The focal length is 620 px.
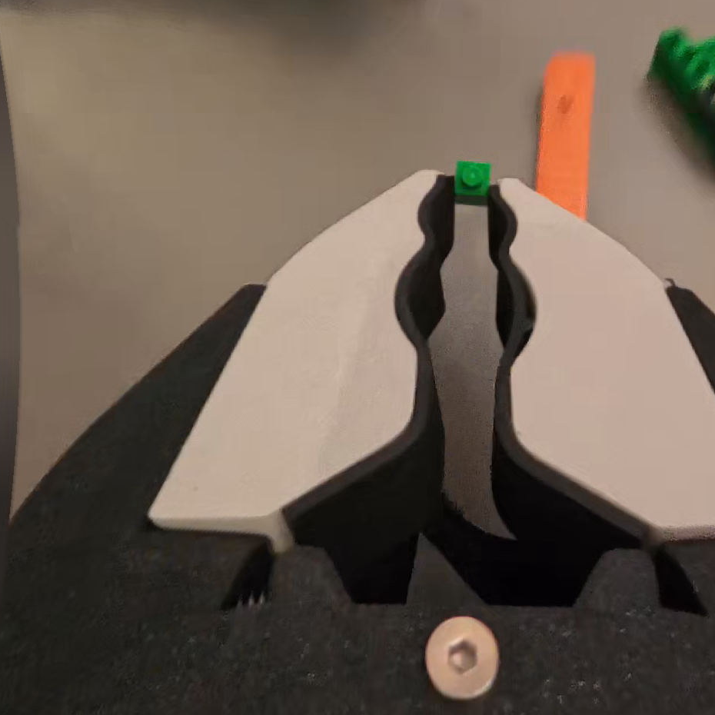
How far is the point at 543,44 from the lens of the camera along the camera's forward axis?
0.201 metres

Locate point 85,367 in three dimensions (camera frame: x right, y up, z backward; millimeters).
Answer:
(-75, 0, -199)

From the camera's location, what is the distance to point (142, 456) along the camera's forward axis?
78 mm

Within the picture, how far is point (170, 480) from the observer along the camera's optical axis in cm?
7.6

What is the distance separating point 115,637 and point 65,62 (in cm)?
24.1

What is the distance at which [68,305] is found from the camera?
8.15 inches

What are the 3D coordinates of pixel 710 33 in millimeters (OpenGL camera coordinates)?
(127, 116, -188)

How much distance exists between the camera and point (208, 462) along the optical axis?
0.250ft

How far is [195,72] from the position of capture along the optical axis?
0.228 m

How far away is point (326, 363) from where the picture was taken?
0.279 ft

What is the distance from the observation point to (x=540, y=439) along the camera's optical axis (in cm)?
7.2

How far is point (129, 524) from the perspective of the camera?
0.238 feet

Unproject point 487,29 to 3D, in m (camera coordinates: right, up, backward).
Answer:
(0.048, 0.123, -0.208)
